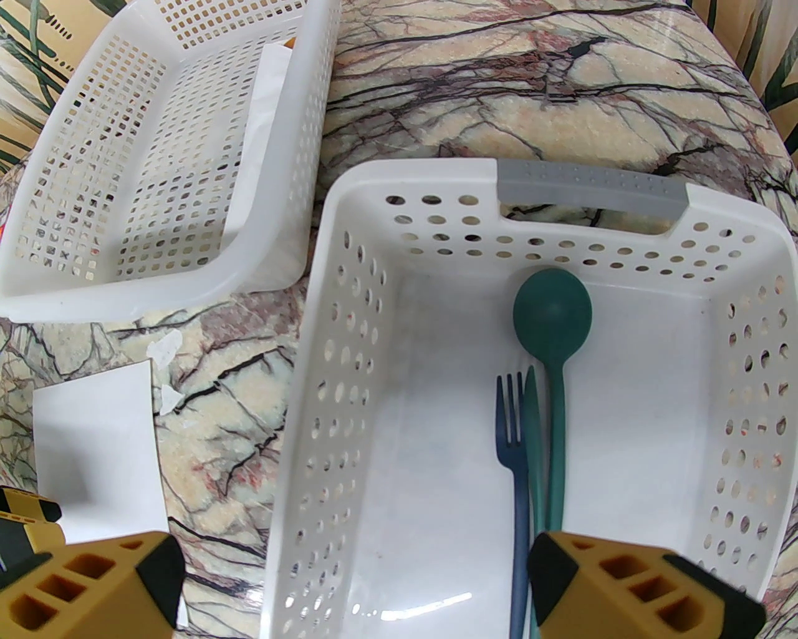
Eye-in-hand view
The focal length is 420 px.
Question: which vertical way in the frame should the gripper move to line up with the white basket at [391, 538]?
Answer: down

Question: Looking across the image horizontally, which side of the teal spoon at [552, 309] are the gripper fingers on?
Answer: left

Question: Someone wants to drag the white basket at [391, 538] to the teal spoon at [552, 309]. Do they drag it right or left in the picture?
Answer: right

